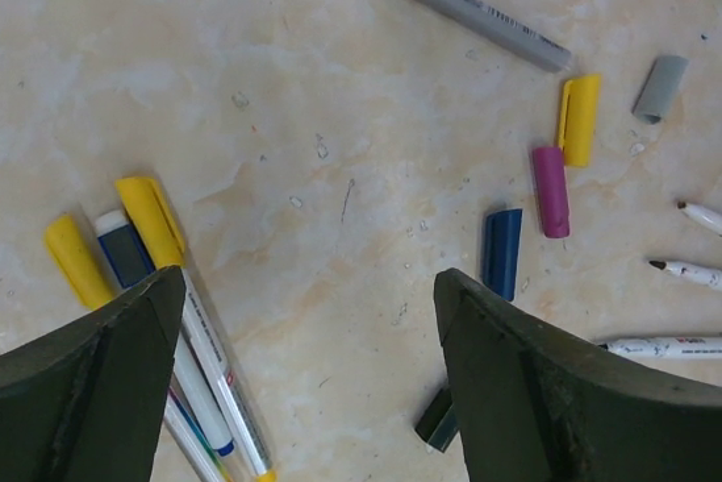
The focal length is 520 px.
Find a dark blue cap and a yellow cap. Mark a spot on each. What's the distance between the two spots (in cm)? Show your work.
Dark blue cap: at (501, 242), depth ≈ 22.6 cm
Yellow cap: at (577, 120), depth ≈ 22.8 cm
Offset across the image ≈ 6.5 cm
Depth offset = 22.8 − 22.6 = 0.2 cm
Straight-line distance = √(offset across the image² + depth offset²) = √(6.5² + 0.2²) = 6.5 cm
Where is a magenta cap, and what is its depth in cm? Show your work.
Location: (547, 160)
Edge pixels: (546, 148), (557, 237)
Size in pixels = √((557 − 546)² + (237 − 148)²) = 90 px
Actual size ≈ 4.0 cm
Distance = focal length × actual size / size in pixels = 520 × 4.0 / 90 = 23.1 cm
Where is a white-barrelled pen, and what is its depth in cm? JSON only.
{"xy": [700, 215], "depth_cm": 24.6}
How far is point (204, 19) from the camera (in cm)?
20.5
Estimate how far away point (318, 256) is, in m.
0.221
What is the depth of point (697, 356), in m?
0.251
